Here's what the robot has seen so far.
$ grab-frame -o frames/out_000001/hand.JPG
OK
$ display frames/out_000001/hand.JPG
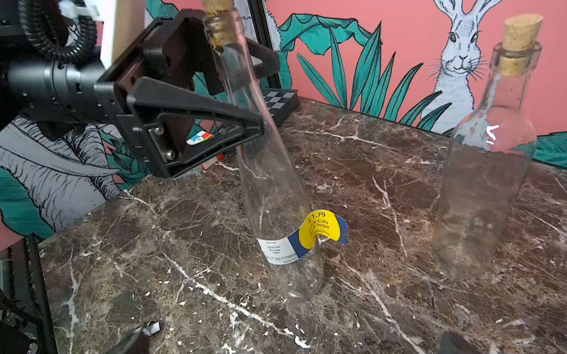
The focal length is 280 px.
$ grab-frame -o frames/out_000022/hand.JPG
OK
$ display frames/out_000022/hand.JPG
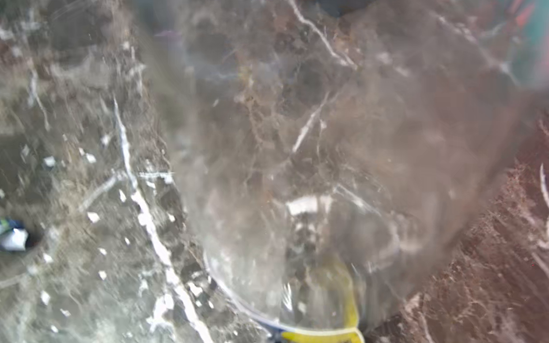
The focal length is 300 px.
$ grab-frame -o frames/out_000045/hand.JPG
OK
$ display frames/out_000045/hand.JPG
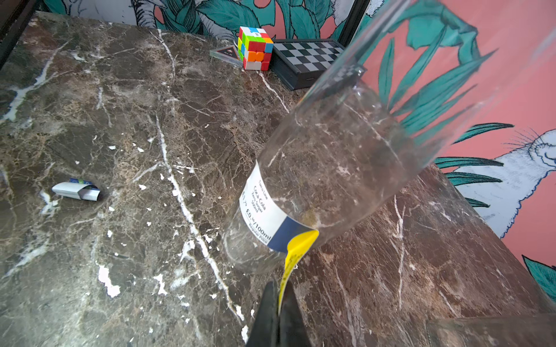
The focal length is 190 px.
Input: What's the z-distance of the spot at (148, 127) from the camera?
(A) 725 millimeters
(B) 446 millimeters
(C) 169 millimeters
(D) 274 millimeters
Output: (D)
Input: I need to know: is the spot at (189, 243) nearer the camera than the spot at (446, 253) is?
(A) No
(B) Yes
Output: (B)
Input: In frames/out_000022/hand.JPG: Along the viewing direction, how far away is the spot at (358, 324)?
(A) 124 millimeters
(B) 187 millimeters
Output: (B)
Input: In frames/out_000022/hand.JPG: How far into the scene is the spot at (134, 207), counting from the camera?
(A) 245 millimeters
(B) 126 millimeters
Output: (A)
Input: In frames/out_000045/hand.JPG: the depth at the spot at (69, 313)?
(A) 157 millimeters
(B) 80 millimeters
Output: (A)
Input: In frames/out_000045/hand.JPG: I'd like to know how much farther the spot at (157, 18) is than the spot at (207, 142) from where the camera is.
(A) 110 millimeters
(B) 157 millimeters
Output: (B)
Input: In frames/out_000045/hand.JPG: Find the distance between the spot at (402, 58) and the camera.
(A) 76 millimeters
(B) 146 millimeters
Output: (A)
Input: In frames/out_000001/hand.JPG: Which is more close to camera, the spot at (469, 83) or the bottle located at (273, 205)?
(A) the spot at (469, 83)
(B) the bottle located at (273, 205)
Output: (B)
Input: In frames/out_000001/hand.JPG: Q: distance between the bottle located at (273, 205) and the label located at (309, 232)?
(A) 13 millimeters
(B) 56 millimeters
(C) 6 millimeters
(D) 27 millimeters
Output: (B)
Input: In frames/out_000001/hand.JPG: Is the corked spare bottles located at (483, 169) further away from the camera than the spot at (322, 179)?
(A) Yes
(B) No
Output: (B)
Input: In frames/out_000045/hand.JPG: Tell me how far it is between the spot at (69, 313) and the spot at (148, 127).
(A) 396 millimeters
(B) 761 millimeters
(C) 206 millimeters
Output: (C)
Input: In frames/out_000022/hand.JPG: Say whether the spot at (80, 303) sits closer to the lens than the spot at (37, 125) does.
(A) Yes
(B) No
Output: (A)
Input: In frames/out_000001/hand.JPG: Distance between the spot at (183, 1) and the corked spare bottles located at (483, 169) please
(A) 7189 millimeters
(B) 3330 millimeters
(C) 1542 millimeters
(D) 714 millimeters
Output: (D)
